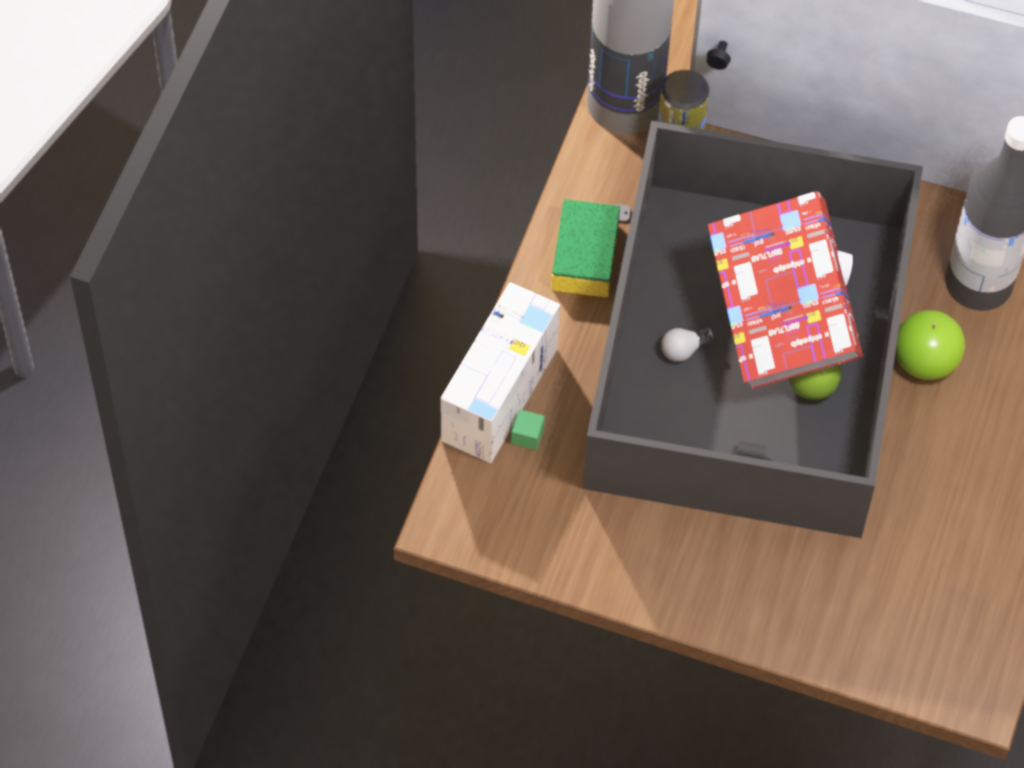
Q: Along the viewing direction, how far away is the book near 785,290?
A: About 10.7 ft.
Q: What distance separates the cube near 528,429 from the camera?
A: About 10.8 ft.
Q: Report the depth value at the sponge near 585,248.
A: About 11.1 ft.
Q: Which of the spot at pixel 519,232 and the spot at pixel 714,20 is at the front, depth-wise?
A: The spot at pixel 714,20.
Q: Estimate how far the book near 785,290 lies from the spot at pixel 519,232 in the physical scene.
A: About 4.1 ft.
Q: Guess how far the bulb near 684,343 is from the lens.
A: About 10.9 ft.
Q: Please tell me whether the spot at pixel 332,321 or the spot at pixel 870,357 is farther from the camera.
A: The spot at pixel 332,321.
Q: Depth reading at the spot at pixel 690,236?
A: About 11.3 ft.
